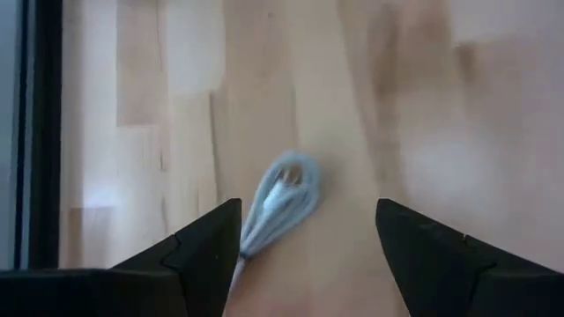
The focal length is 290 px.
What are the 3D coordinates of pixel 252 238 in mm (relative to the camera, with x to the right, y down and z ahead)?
(-17, 41, 154)

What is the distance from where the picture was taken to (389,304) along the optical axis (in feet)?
0.48

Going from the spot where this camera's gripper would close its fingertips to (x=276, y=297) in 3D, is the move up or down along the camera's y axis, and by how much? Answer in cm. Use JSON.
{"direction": "down", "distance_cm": 5.9}

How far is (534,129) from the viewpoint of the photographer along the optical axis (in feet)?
0.45

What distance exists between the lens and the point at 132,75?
204mm

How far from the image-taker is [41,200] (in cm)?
20.2

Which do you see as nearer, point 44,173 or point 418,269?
point 418,269

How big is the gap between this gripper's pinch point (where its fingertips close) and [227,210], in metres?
0.03

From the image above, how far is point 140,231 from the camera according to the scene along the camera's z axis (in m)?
0.19

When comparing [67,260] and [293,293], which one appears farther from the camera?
[67,260]

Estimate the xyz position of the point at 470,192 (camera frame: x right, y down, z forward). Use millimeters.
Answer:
(93, 16, 142)

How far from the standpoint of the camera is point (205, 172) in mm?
181

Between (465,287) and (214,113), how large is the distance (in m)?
0.16

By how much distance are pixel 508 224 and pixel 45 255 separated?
0.29m

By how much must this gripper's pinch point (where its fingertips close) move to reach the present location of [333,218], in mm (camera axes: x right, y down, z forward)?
(17, 13, 49)

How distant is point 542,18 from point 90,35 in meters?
0.29

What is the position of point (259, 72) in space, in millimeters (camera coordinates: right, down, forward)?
(-16, -55, 178)

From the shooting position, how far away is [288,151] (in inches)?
6.62

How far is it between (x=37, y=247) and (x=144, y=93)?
131 millimetres

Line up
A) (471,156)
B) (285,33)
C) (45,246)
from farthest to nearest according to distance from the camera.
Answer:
(45,246), (285,33), (471,156)

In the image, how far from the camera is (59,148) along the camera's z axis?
21.4 cm

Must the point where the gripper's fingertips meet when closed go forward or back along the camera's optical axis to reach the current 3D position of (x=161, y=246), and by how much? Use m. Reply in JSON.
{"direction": "back", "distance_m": 0.042}

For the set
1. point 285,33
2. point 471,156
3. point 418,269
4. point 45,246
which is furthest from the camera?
point 45,246

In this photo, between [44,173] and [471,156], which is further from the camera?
[44,173]

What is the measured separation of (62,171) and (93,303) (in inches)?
8.98

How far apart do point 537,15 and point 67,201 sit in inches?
12.27

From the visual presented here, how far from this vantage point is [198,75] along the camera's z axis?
0.621 ft
